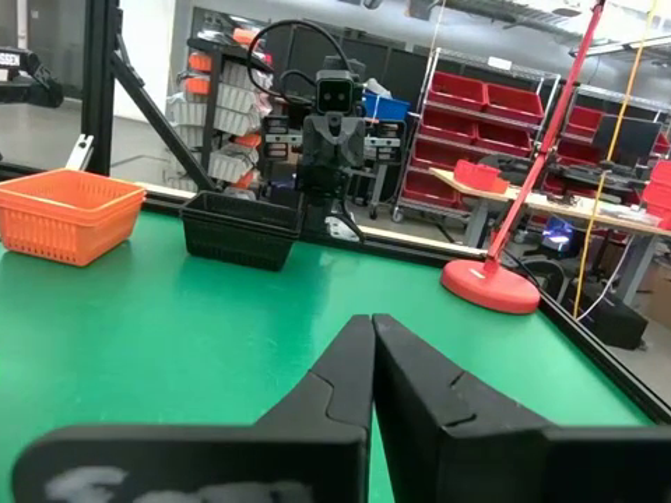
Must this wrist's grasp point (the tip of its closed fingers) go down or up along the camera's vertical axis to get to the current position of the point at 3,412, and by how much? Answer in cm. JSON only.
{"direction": "down", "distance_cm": 8.1}

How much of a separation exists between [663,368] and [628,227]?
800mm

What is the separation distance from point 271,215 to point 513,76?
3888 mm

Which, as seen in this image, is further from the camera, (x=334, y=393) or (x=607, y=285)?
(x=607, y=285)

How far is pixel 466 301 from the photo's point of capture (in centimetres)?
62.4

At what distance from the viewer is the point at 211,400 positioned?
1.080ft

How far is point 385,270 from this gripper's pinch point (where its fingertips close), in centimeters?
56.7

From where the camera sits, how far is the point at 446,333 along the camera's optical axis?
1.717ft

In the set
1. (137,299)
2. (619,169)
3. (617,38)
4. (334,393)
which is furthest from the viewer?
(617,38)

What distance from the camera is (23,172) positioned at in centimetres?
73.2

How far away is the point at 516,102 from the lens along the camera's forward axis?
12.067 ft

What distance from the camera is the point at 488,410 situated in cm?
6.2

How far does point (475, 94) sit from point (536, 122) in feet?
1.854

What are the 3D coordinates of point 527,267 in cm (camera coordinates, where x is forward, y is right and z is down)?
(75.1, 31.4, 2.7)

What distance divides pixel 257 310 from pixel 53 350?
0.190 m

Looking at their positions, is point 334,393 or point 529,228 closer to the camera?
point 334,393

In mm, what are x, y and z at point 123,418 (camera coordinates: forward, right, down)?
(293, -139, 110)

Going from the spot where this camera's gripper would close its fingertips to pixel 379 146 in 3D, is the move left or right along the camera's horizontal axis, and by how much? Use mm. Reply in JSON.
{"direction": "right", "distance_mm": 49}

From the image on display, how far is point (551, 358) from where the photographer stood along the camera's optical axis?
0.518 metres

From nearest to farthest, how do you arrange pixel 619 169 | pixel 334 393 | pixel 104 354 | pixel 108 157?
1. pixel 334 393
2. pixel 104 354
3. pixel 108 157
4. pixel 619 169

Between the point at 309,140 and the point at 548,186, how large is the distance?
3224 millimetres

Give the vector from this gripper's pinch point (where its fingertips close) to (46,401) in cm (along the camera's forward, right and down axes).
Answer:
(18.1, -19.8, 7.9)

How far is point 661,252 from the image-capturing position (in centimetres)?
319.3

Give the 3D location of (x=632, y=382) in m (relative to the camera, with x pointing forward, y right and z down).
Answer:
(0.472, 0.307, 0.135)

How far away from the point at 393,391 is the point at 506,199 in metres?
2.383

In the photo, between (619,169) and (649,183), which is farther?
(619,169)

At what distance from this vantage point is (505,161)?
3041 millimetres
